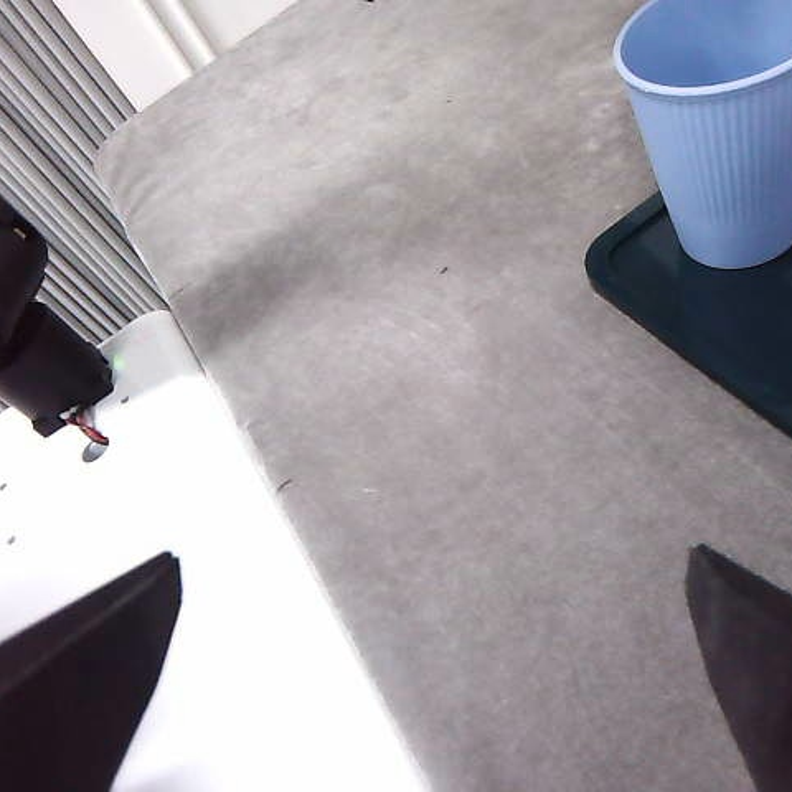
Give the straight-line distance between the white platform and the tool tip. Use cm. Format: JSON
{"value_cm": 42.3}
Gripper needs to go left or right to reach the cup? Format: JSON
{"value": "right"}
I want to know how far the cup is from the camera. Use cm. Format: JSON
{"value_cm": 31.7}
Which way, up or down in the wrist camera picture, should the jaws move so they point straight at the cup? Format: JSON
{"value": "up"}
